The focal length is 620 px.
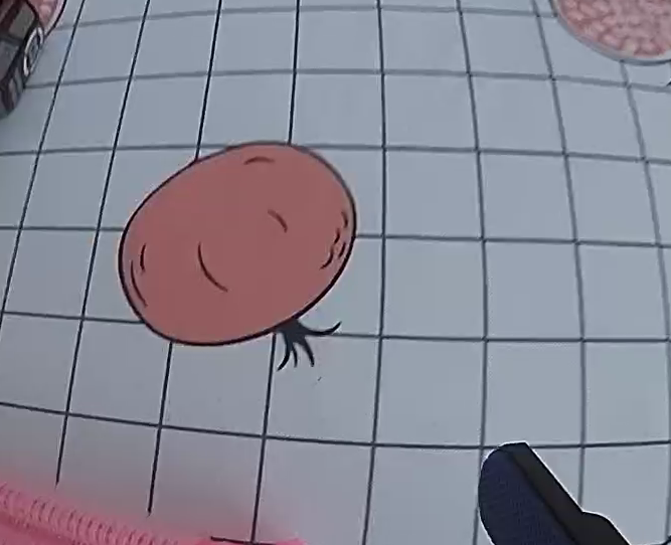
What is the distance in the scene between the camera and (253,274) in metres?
0.177

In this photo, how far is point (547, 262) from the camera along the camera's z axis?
175 mm

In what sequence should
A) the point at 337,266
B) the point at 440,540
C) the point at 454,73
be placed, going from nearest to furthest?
1. the point at 440,540
2. the point at 337,266
3. the point at 454,73

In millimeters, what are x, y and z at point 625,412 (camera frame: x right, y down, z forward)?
(84, 39, 160)

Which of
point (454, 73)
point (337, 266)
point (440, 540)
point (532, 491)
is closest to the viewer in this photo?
point (532, 491)

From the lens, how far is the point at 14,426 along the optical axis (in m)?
0.164

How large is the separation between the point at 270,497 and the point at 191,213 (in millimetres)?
87

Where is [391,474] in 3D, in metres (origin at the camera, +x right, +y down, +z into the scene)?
(0.016, 0.053, 0.158)

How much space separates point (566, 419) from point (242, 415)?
0.090m

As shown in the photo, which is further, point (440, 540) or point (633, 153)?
point (633, 153)

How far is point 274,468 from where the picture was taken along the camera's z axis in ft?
0.523

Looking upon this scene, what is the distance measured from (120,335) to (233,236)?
0.146 feet

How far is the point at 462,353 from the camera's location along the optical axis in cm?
16.8

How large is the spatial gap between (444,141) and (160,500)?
5.31 inches

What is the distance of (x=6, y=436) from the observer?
163 millimetres

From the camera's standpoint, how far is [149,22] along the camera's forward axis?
0.212 meters

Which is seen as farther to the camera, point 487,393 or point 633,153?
point 633,153

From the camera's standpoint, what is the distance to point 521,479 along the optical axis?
0.315 ft

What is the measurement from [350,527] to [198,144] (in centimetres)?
12.5

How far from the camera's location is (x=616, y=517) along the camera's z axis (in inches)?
5.93

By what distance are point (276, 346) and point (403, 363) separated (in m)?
0.035

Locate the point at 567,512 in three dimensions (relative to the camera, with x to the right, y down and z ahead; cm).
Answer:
(3.7, 3.6, 8.6)

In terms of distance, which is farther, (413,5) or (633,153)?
(413,5)
